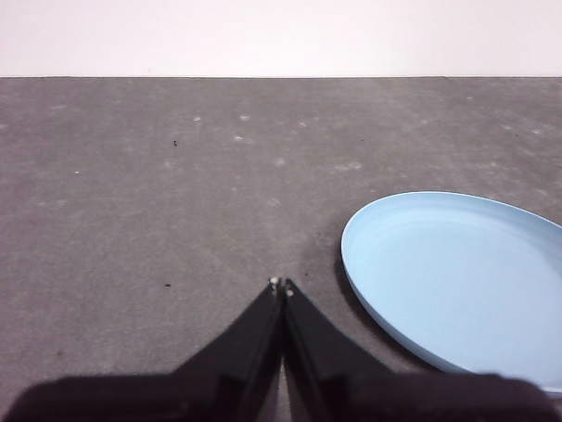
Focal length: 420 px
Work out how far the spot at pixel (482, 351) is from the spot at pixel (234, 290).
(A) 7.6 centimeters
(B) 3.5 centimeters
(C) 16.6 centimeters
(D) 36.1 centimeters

(C)

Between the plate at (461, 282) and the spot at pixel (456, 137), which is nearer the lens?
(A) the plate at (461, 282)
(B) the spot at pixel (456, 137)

(A)

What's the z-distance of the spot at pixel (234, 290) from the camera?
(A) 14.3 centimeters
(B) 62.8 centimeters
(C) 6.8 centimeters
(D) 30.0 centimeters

(D)

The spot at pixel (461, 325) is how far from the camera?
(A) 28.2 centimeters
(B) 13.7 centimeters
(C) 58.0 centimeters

(A)

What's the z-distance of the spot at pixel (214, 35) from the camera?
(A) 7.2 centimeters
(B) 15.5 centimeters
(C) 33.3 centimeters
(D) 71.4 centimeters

(D)

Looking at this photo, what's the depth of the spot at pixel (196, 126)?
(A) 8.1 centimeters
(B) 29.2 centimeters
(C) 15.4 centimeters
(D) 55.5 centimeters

(D)

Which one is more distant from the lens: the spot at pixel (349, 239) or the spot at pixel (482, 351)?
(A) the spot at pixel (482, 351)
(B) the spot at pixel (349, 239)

(B)

